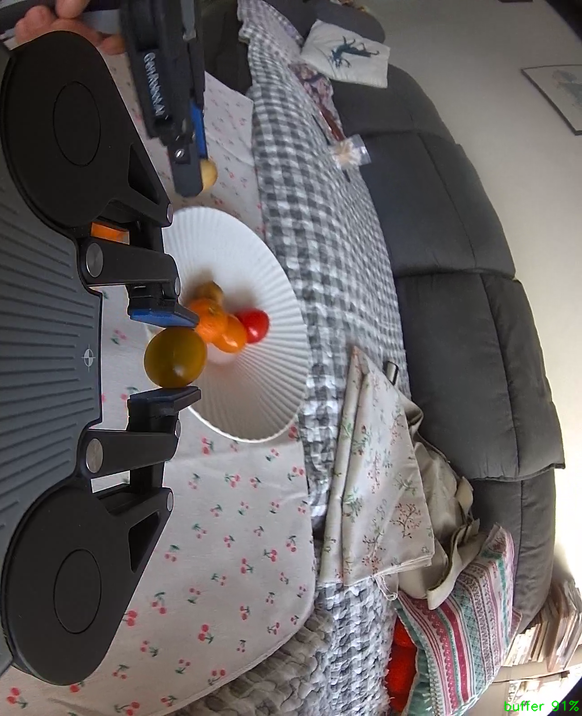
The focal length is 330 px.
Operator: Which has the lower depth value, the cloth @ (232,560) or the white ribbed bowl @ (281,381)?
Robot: cloth
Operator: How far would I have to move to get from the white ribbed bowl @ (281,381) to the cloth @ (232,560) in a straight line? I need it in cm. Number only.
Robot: 18.4
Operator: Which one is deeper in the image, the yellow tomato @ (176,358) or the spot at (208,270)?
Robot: spot at (208,270)
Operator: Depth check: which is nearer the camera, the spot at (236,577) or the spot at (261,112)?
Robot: spot at (236,577)
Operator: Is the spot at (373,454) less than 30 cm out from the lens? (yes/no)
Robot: no
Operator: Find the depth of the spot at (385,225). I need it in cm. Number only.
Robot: 90.2
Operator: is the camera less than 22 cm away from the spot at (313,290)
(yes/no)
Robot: no
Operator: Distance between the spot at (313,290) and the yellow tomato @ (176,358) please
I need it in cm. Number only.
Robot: 33.1
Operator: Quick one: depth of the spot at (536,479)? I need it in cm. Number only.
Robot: 67.0
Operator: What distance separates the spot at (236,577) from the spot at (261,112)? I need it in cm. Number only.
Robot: 69.0
